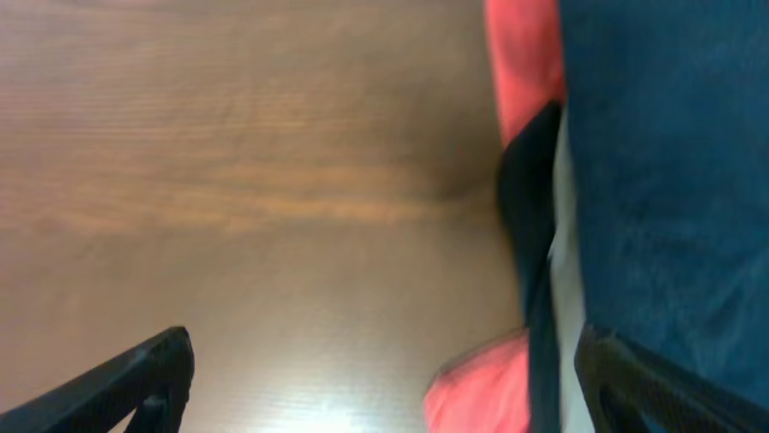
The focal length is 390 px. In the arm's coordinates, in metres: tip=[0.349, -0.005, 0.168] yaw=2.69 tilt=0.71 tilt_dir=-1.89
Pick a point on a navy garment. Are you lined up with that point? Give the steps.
Navy garment: at (668, 58)
Going straight down, the gripper lands at: (409, 336)
Error right in the image ≈ 0.167 m
Error up in the image ≈ 0.171 m
Image right, in the arm's axes = (cos(yaw), sin(yaw)) = (cos(2.69), sin(2.69)) = (-0.900, 0.436)
Image up, in the arm's axes = (-sin(yaw), cos(yaw)) = (-0.436, -0.900)
Move = error right × image right + error up × image up = 0.167 × (-0.900, 0.436) + 0.171 × (-0.436, -0.900) = (-0.225, -0.081) m
Target = tip + move = (0.349, -0.005) + (-0.225, -0.081) = (0.124, -0.086) m
Distance to move = √((-0.225)² + (-0.081)²) = 0.239 m
Lined up (within 0.02 m)? 0.239 ≥ 0.02, so no
